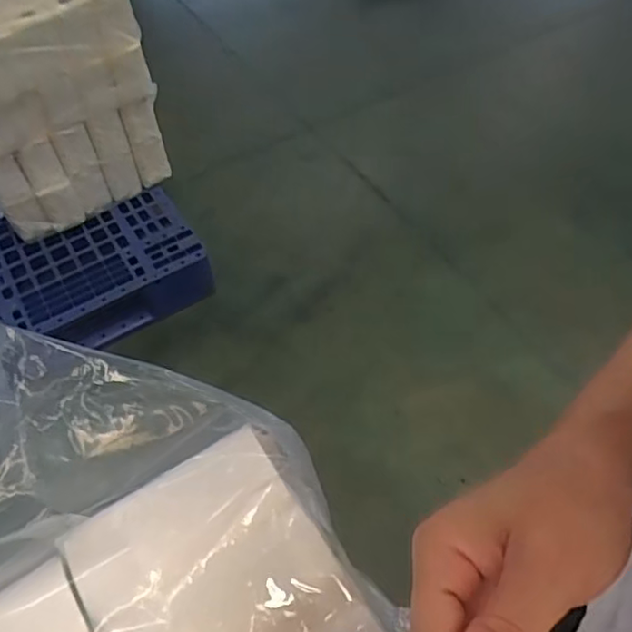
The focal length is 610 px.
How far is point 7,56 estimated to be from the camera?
3.858ft

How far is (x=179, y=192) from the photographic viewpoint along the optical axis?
77.07 inches

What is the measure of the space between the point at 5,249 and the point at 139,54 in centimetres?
58.9

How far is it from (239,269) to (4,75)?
2.459ft

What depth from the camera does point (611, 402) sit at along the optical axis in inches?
10.24

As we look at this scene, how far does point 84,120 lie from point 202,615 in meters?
1.34

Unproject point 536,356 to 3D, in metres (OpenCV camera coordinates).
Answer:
(0.551, 0.103, 1.561)

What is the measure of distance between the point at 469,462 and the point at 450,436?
0.240 feet

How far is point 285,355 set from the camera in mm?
1537

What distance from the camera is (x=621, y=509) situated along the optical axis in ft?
0.72

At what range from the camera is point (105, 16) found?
1.22 metres

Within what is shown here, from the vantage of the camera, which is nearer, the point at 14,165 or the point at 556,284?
the point at 14,165

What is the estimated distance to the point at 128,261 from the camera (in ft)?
5.10

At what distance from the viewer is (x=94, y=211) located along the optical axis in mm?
1596

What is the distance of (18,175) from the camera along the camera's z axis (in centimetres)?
139.3

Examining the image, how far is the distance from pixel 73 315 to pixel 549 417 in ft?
3.88

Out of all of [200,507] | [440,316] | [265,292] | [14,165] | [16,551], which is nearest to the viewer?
[16,551]

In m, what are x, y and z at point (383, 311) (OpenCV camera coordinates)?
(0.169, -0.009, 1.548)

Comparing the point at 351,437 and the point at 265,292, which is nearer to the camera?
the point at 351,437

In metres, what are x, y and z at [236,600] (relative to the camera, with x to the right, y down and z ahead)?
(-0.042, 0.149, 0.314)

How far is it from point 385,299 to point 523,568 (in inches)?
53.15

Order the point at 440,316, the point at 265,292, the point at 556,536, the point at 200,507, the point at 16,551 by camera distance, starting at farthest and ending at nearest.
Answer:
the point at 265,292, the point at 440,316, the point at 200,507, the point at 16,551, the point at 556,536

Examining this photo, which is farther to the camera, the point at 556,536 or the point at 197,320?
the point at 197,320
